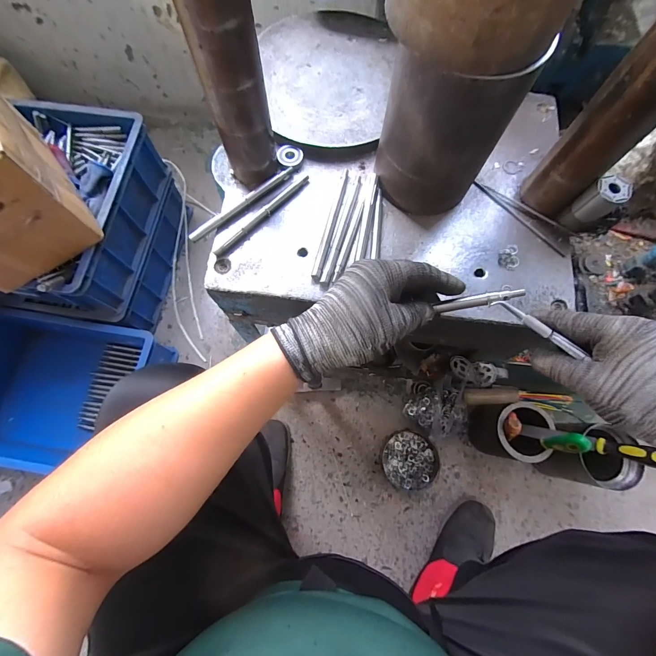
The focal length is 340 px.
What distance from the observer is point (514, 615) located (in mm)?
351

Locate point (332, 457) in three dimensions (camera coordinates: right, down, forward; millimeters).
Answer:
(11, 297, 771)

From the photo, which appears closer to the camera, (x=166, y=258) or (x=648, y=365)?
(x=648, y=365)

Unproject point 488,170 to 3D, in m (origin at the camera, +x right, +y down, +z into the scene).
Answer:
(0.224, -0.221, 0.469)

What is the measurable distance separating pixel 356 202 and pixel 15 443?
2.875 feet

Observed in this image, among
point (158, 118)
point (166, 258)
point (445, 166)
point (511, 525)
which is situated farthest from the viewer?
point (158, 118)

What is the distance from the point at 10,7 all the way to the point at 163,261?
708 millimetres

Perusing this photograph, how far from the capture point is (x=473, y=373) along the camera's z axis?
597mm

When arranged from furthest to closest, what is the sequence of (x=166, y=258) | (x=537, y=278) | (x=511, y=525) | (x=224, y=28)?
(x=166, y=258)
(x=511, y=525)
(x=537, y=278)
(x=224, y=28)

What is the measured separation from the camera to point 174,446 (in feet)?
0.849

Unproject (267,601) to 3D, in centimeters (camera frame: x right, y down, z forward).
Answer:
(-5.8, 26.2, 32.2)

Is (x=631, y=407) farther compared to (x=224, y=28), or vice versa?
(x=224, y=28)

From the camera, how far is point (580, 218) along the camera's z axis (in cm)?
41.3

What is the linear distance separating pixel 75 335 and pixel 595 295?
39.60 inches

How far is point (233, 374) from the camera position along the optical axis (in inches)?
10.87

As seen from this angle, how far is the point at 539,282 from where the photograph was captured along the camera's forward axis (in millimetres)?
422

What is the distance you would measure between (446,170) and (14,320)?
85.5 centimetres

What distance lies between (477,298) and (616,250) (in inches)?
16.07

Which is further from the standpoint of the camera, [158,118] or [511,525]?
[158,118]

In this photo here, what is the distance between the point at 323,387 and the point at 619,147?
0.633 m

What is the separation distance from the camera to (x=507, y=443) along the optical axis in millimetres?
649

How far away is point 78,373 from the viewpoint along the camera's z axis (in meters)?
0.785

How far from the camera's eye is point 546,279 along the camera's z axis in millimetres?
423
